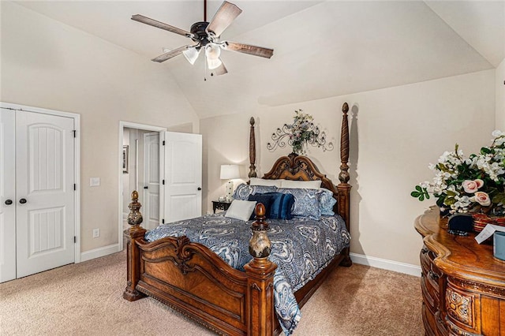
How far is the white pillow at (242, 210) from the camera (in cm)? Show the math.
Edge pixels: (229, 206), (253, 212)
Actual size ≈ 31.5 cm
Apparent size = sqrt((253 - 229)^2 + (212 - 206)^2) = 25 px
Focal length ≈ 250 px
Depth = focal length * actual size / apparent size = 250 * 31.5 / 25 = 315.0 cm
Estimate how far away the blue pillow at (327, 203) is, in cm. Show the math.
Edge pixels: (325, 188), (326, 216)
Actual size ≈ 37.7 cm
Apparent size = sqrt((326 - 325)^2 + (216 - 188)^2) = 28 px
Depth = focal length * actual size / apparent size = 250 * 37.7 / 28 = 336.6 cm
